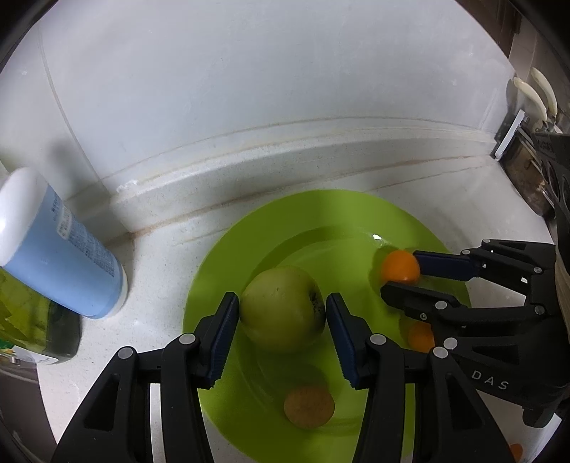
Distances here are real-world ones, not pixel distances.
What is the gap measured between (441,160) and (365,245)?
25.2 cm

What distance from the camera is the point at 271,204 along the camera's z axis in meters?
0.173

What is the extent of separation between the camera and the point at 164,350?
0.063 m

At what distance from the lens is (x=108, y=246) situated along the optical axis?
0.168 m

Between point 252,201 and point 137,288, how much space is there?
0.131 m

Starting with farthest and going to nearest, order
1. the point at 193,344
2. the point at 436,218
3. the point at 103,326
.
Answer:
the point at 436,218 > the point at 103,326 > the point at 193,344

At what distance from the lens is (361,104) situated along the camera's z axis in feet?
0.583

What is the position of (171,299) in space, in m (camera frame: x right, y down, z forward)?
(-0.087, 0.052, 0.148)

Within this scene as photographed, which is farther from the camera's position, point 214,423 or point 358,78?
point 358,78

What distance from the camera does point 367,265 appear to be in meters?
0.164

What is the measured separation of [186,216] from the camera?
190 millimetres

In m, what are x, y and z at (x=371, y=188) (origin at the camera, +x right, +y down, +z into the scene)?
(0.094, -0.047, 0.223)

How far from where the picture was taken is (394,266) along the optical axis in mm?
140

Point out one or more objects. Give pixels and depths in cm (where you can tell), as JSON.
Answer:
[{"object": "brown kiwi", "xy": [309, 407], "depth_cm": 9.0}, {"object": "blue pump bottle", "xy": [60, 249]}, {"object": "lime green plate", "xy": [231, 256], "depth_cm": 14.9}, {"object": "green apple", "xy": [281, 308], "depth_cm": 9.3}]

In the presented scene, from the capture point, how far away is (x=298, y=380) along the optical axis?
0.116m

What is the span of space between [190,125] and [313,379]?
197mm

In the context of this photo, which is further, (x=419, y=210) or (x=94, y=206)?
(x=419, y=210)

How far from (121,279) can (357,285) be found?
0.184 m
